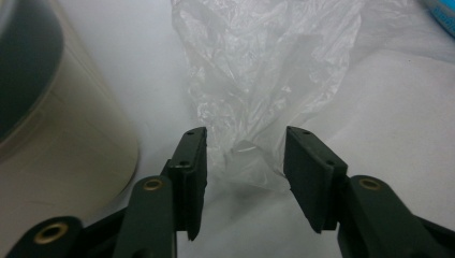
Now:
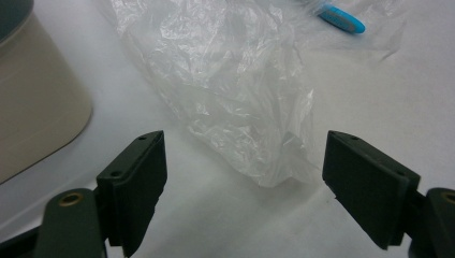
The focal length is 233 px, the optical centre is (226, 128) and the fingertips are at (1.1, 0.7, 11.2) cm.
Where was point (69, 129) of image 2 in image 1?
[122, 176]
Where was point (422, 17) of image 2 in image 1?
out of view
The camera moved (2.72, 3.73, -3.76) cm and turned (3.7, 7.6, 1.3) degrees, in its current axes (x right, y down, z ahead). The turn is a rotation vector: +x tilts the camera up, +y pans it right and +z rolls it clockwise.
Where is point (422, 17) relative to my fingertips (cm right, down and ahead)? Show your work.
Same point in image 1: out of view, so can't triangulate
Estimated depth ≈ 21.4 cm
Right of the camera ≈ 18.2 cm
Down from the camera ≈ -10.3 cm
From the fingertips = (right, down, depth) - fingertips = (18.2, -10.3, 21.4) - (1.1, 0.7, 11.2) = (17.1, -11.0, 10.2) cm
Would the fingertips close on that exact spot? no
